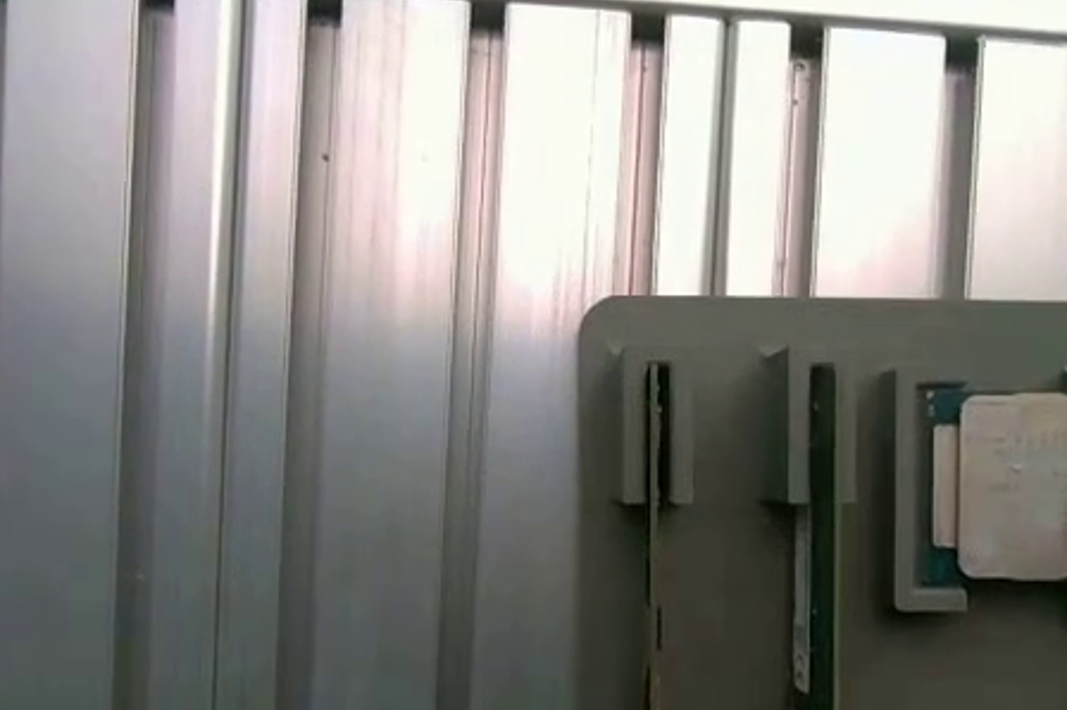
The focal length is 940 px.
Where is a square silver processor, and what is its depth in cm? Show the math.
Location: (1034, 472)
Opposite edges: (1034, 394), (1034, 580)
Apparent size = 580 - 394 = 186 px
Physical size: about 4.3 cm
Distance from the camera = focal length * physical size / apparent size = 940 * 4.3 / 186 = 21.7 cm
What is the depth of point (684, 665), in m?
0.228
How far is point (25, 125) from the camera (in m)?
0.226
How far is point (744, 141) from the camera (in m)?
0.234
